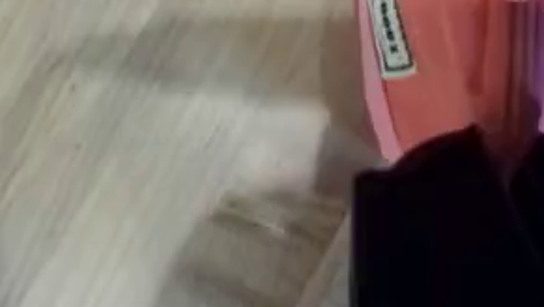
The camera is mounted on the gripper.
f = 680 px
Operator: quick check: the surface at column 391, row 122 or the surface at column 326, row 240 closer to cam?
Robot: the surface at column 391, row 122
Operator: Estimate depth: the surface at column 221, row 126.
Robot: 271 millimetres
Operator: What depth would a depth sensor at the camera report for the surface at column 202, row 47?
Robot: 269 millimetres
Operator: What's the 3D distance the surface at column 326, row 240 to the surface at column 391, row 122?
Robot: 73 millimetres
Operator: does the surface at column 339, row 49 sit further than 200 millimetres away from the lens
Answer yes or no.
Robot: yes
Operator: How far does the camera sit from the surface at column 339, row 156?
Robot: 269 millimetres
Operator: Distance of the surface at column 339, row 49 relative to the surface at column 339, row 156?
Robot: 42 millimetres
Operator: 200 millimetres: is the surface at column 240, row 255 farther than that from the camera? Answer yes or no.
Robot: yes
